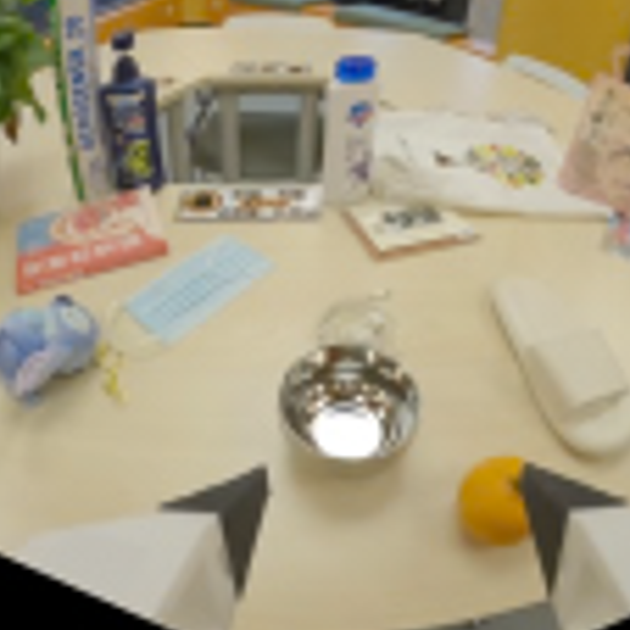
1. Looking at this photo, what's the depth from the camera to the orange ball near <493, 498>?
32.4 cm
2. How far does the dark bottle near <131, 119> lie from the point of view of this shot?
60.4 cm
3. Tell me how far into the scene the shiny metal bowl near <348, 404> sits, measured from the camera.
43.1 cm
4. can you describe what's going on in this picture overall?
a gripper with two dark-tipped jaws is reaching over a light wooden table covered in assorted items. there's a shiny metal bowl near the middle, with a round orange fruit, a pale slipper, a face mask and a blue plush toy around it. bottles, flat printed items and a white cloth with a colorful design sit further back.
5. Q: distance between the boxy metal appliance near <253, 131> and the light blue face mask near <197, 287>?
114.9 cm
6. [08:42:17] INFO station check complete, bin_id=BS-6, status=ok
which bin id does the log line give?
the log line gives the bin id as BS-6.
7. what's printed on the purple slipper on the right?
the slipper is off-white, not purple, and no print is visible on it.
